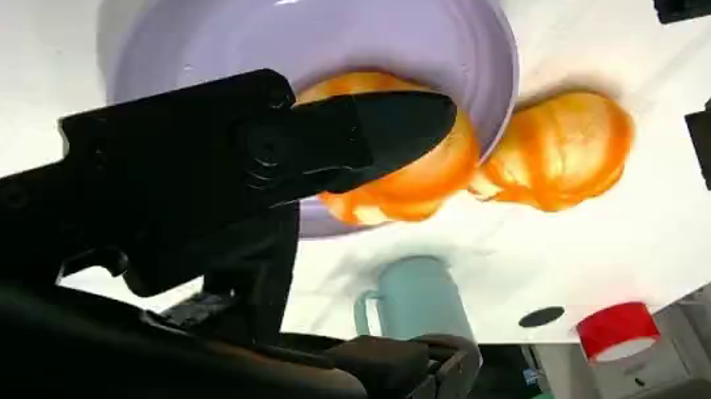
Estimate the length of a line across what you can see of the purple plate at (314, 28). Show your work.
Real span ≈ 16.2 cm
Edges: (149, 7), (516, 61)
Span in the image = √((516 − 149)² + (61 − 7)²) = 371 px
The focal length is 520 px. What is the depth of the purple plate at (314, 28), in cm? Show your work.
Depth = focal length × real span / span in the image = 520 × 16.2 / 371 = 22.7 cm
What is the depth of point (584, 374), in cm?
194.7
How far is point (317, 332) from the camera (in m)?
0.539
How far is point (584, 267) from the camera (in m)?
0.526
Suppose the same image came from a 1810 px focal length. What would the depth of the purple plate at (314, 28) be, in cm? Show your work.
Depth = focal length × real span / span in the image = 1810 × 16.2 / 371 = 79.0 cm
